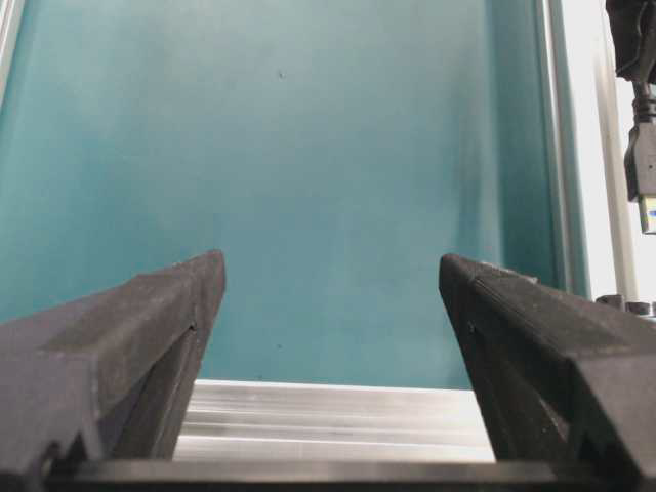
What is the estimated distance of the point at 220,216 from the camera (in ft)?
0.882

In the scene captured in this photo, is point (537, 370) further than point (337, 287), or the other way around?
point (337, 287)

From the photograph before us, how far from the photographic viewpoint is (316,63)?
0.967 feet

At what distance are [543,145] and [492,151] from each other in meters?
0.024

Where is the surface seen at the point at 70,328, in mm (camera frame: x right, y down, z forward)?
(-40, 14, 107)

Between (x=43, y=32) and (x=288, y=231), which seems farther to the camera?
(x=43, y=32)

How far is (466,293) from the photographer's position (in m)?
0.140

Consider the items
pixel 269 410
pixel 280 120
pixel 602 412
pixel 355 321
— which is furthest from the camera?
pixel 280 120

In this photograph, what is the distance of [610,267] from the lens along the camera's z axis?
0.831 ft

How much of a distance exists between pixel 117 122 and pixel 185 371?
0.571 feet

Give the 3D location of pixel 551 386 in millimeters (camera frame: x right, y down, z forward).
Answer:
(35, 22, 98)

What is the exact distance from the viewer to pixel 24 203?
265 mm

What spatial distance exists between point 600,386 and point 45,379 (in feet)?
0.254

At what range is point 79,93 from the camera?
11.10 inches

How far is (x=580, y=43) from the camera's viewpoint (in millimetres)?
285

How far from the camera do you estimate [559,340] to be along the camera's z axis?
99 mm

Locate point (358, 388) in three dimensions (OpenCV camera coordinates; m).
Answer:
(0.014, 0.050, 0.221)

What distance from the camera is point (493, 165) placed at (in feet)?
0.932

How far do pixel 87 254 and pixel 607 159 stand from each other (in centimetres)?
21.5

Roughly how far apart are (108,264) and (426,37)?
0.175 m

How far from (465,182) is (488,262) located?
0.036 m

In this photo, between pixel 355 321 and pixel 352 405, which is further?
pixel 355 321

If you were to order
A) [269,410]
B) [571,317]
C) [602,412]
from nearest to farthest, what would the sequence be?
[602,412] < [571,317] < [269,410]
